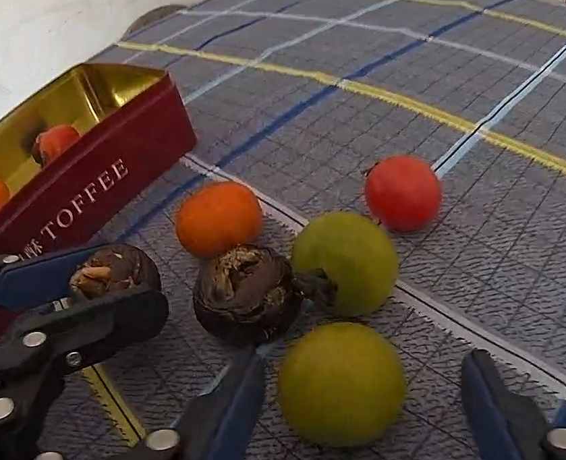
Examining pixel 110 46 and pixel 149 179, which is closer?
pixel 149 179

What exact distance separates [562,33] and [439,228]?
292mm

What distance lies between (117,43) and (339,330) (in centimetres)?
59.1

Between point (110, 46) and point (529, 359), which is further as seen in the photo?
point (110, 46)

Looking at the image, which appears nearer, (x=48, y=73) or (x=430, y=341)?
(x=430, y=341)

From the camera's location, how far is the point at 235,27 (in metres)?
0.431

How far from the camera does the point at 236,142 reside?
249mm

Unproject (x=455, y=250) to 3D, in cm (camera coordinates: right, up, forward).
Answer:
(6.9, -0.8, 15.7)

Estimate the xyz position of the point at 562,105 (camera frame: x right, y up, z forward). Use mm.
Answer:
(172, 83, 211)

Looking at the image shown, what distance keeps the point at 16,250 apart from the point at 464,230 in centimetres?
22.0

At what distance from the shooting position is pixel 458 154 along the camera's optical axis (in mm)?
197

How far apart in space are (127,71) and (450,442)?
0.297 metres

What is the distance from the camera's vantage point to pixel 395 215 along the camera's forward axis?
15.8 cm

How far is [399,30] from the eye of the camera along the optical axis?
1.090 feet

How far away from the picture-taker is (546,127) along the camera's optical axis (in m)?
0.199

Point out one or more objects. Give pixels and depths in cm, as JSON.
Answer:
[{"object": "yellow-green fruit", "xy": [341, 384], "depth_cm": 10.0}, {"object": "tin", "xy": [95, 191], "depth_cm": 21.6}]

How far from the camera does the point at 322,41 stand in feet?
1.119

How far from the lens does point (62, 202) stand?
0.202 meters
